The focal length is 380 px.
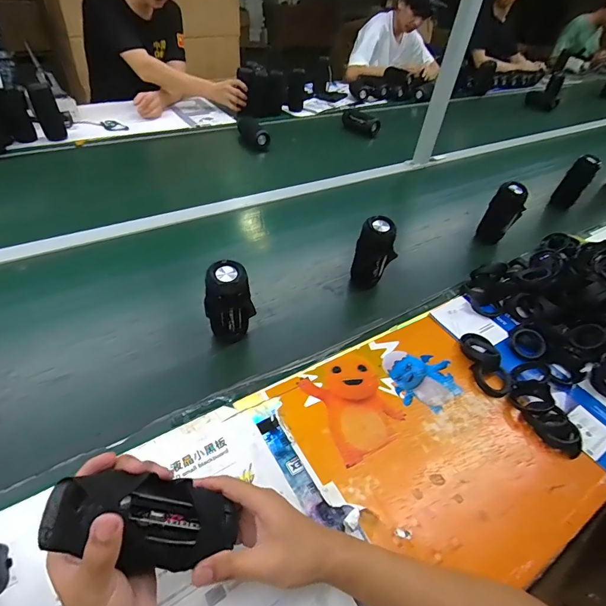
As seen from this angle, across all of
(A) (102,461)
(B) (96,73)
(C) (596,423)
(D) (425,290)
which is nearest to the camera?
(A) (102,461)

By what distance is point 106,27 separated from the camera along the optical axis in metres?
1.471

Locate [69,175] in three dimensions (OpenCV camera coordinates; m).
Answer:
(-0.924, -0.504, 1.461)

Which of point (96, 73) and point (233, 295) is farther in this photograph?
point (96, 73)

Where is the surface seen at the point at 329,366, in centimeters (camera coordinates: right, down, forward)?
(4.3, 10.6, 63.2)

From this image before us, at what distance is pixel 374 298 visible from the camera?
869 millimetres

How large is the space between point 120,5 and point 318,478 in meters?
1.785

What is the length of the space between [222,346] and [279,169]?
1.044 meters

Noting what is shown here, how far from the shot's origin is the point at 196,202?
1.620 metres

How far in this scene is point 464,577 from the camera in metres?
0.383

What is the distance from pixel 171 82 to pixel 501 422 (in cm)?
162.6

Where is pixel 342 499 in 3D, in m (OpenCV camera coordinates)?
(0.050, 0.251, 0.490)

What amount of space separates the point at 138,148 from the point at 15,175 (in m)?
0.456

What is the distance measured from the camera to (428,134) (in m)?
1.255

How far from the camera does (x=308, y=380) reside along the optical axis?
61.3 centimetres

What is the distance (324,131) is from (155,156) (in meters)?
0.692

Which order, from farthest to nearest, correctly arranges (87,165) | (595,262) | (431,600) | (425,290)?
(87,165) > (425,290) > (595,262) > (431,600)

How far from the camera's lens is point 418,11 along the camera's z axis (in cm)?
204.7

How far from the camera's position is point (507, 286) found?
0.783m

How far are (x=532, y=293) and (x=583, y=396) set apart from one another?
0.662 ft

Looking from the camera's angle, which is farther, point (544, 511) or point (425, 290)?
point (425, 290)

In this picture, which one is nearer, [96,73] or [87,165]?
[87,165]

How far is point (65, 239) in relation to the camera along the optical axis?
0.888 meters
